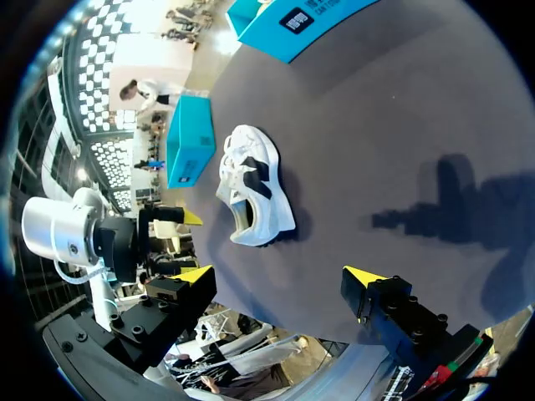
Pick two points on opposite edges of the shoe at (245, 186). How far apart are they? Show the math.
Physical size ≈ 13.1 cm
Opposite edges: (216, 194), (277, 178)
Size in pixels = √((277 − 216)² + (194 − 178)²) = 63 px
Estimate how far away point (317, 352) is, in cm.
133.0
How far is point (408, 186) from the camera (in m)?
0.197
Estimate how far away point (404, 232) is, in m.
0.206
